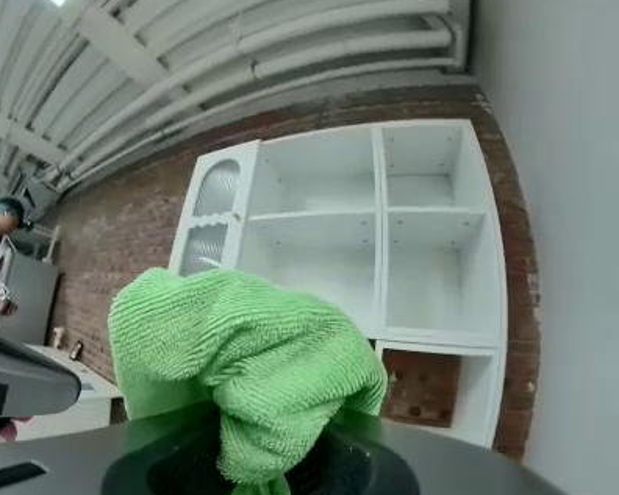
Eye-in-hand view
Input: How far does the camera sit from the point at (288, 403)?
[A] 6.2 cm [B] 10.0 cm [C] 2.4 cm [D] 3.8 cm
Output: [A]
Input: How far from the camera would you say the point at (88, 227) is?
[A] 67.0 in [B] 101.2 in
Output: [A]
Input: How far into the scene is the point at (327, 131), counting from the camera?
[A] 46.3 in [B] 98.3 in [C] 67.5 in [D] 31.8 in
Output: [D]
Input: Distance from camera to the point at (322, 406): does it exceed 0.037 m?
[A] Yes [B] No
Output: [A]
